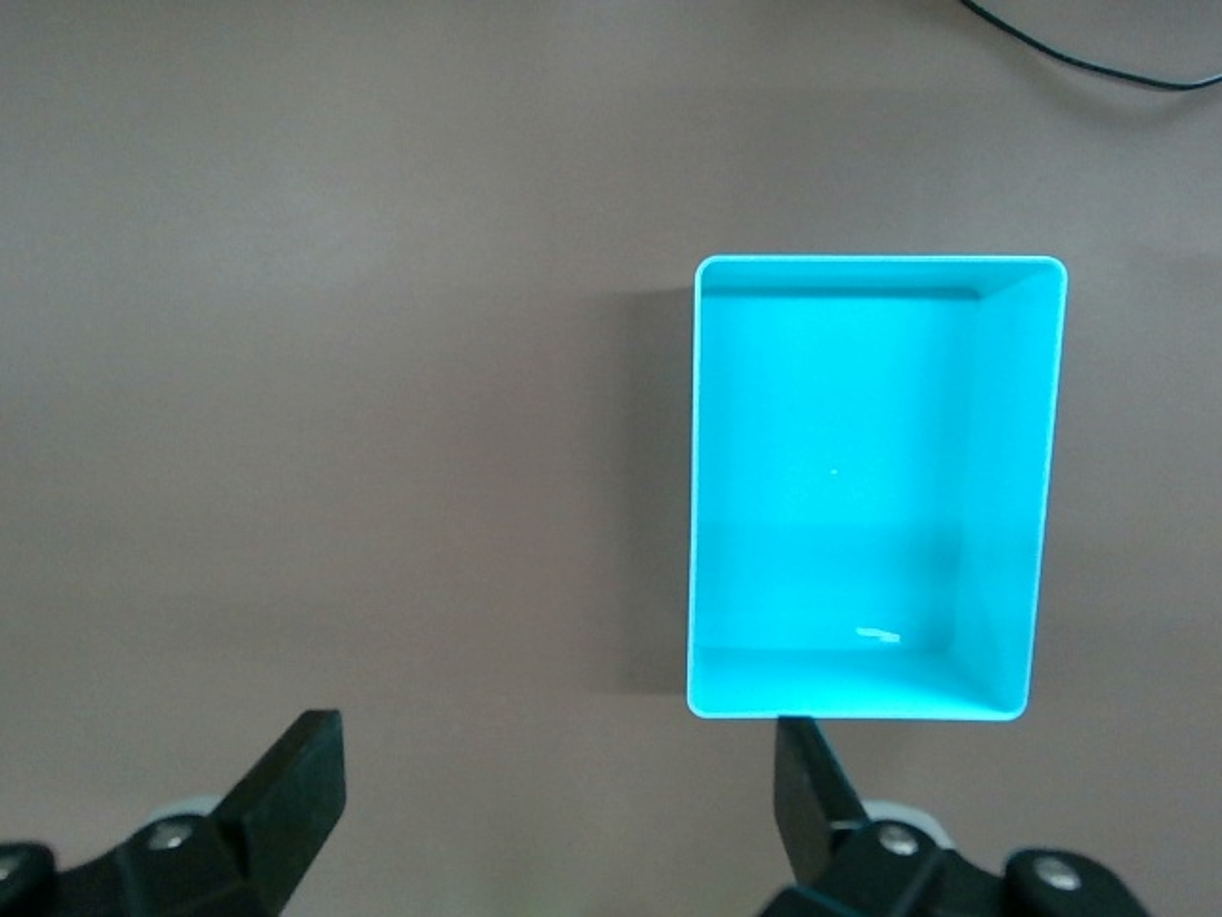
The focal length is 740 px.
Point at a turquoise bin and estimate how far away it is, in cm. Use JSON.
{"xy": [875, 405], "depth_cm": 58.8}
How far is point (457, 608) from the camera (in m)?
0.618
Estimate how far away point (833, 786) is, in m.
0.119
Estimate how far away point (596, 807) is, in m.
0.640
